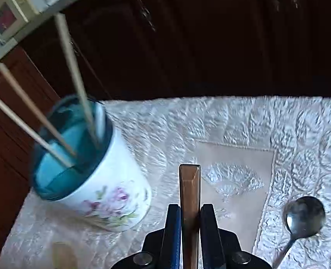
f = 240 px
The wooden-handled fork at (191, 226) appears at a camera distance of 4.4 inches.
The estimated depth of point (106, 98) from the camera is 44.9 inches.
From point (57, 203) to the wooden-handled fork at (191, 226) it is 6.4 inches.
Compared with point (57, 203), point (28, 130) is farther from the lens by 1.8 inches.
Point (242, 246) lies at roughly 8.2 inches from the camera.
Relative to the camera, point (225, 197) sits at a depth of 10.0 inches.
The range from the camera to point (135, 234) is 10.7 inches.
